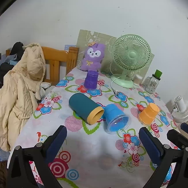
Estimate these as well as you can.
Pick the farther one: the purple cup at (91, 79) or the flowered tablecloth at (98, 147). The purple cup is farther.
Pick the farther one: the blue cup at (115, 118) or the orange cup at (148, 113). The orange cup is farther.
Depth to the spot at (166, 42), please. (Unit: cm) Depth: 44 centimetres.
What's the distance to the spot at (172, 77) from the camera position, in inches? About 23 inches.
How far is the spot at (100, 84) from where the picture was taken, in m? About 0.49 metres from the camera.
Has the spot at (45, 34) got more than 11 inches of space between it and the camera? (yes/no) Yes.
